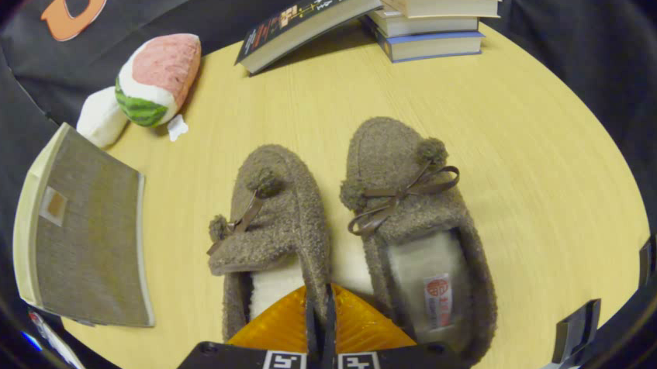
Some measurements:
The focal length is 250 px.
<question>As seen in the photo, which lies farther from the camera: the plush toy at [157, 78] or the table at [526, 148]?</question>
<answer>the plush toy</answer>
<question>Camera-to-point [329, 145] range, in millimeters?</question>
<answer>267 mm</answer>
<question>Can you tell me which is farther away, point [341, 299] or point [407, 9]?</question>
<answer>point [407, 9]</answer>
